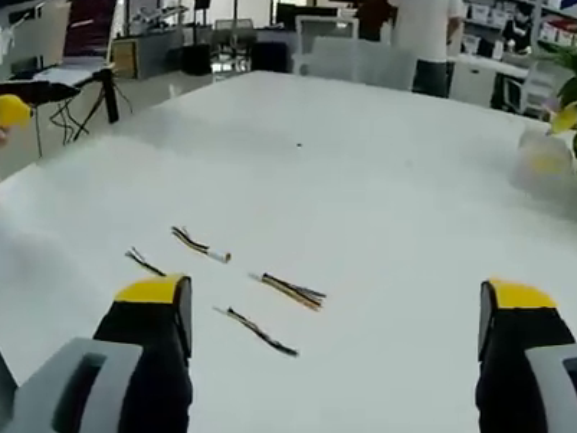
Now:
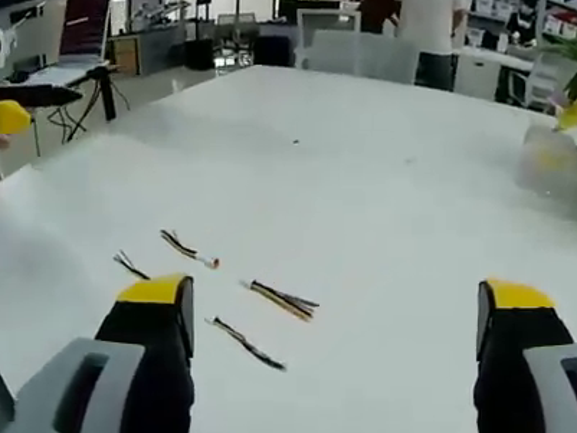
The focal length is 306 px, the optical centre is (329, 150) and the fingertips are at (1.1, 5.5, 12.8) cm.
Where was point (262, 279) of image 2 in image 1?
[272, 272]
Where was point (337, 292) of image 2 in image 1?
[344, 285]
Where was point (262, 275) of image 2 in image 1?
[271, 269]
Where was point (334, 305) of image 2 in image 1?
[341, 298]
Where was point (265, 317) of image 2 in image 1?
[277, 307]
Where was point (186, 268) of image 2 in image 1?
[196, 263]
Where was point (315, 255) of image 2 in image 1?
[322, 251]
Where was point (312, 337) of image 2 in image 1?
[322, 326]
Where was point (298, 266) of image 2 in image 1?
[306, 263]
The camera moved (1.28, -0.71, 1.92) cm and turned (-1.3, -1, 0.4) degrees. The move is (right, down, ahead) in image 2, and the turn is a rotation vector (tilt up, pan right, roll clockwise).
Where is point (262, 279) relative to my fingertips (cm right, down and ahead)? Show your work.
In image 1: (272, 272)
Lens distortion: noticeable, but triangulation still works here
With the camera's turn undone = (272, 272) rotated by (1.3, 1, -0.4) degrees = (279, 264)
Parallax in x = 279 - 262 = 17 px
Pixels from centre = 279 - 329 = -50 px
Depth = (focal length · move right - pixels from centre · move ahead) / parallax = (306 · 1.28 - (-50) · 1.92) / 17 = (391.68 - (-96)) / 17 = 487.68 / 17 = 28.7 cm
Right of the camera ≈ -6.8 cm
Down from the camera ≈ 13.2 cm
Offset = (right, down, depth) - fingertips = (-6.8, 13.2, 28.7) - (1.1, 5.5, 12.8) = (-7.9, 7.7, 15.9) cm
Is that point where the fingertips would close? no
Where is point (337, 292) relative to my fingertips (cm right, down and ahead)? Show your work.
In image 1: (344, 285)
Lens distortion: too large to triangulate
Depth by eye ≈ 27.0 cm
Right of the camera ≈ 0.7 cm
Down from the camera ≈ 13.6 cm
Offset = (right, down, depth) - fingertips = (0.7, 13.6, 27.0) - (1.1, 5.5, 12.8) = (-0.4, 8.1, 14.2) cm
Is that point where the fingertips would close? no
